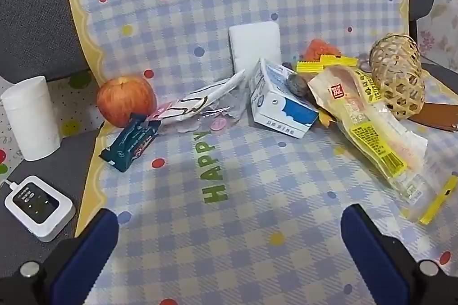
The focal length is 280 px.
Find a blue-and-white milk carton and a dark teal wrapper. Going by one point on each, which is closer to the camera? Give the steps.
Blue-and-white milk carton: at (281, 107), depth ≈ 28.6 cm
Dark teal wrapper: at (130, 143), depth ≈ 31.4 cm
Compare the depths: 28.6 < 31.4
Closer: blue-and-white milk carton
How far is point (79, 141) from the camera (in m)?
0.36
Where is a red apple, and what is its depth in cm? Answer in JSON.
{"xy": [125, 100], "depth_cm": 34.7}
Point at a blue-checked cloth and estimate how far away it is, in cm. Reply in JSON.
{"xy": [220, 281], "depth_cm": 19.6}
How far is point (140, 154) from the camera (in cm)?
32.3
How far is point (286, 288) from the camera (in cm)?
18.4
